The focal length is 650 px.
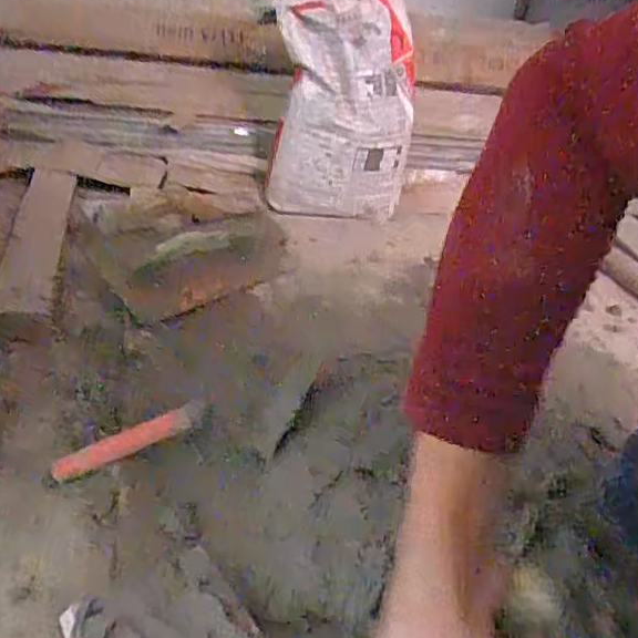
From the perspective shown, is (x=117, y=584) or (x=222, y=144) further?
(x=222, y=144)

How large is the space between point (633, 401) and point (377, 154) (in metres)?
0.531

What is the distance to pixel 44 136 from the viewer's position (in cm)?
110.9

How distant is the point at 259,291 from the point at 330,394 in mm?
261

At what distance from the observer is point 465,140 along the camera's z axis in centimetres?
123.1

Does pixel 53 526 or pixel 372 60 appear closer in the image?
pixel 53 526

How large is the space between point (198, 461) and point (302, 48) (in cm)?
61.3

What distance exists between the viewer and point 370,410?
70.3cm

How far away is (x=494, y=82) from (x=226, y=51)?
0.543 meters

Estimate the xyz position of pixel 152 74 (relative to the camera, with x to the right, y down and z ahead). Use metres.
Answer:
(-0.280, -0.411, 1.101)

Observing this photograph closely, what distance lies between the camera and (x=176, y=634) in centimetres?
52.9

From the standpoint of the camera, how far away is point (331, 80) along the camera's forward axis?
96.2 cm

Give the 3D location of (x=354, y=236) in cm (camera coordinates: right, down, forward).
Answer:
(6.3, -14.5, 113.6)

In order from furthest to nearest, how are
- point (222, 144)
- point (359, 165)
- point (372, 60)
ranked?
point (222, 144), point (359, 165), point (372, 60)

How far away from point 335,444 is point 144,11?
0.928 m

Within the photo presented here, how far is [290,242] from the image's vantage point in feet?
3.357

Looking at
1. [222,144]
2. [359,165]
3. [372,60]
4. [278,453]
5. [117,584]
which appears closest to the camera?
[117,584]

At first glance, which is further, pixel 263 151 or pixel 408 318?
pixel 263 151

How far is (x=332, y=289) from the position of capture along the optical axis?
0.967 metres

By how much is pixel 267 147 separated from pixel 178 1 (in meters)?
0.281

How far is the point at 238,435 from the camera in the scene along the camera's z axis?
70.2 cm

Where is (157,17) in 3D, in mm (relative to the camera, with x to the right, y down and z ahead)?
(-295, -553, 1199)

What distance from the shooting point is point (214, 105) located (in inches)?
44.73
